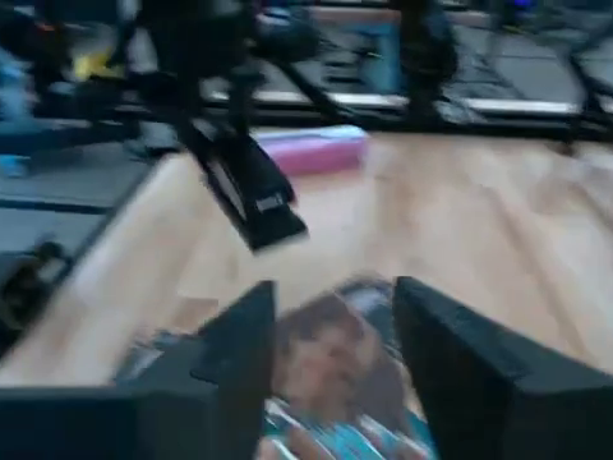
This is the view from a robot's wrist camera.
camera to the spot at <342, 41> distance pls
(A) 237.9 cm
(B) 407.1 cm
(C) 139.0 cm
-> A
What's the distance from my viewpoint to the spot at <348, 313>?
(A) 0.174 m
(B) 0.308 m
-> B
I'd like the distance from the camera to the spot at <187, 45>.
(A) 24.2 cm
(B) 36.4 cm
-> A
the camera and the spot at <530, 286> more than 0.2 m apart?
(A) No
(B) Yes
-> B
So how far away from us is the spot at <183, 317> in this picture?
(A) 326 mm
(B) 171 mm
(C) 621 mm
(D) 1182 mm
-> A
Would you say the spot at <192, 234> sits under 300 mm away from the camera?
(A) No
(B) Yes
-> A
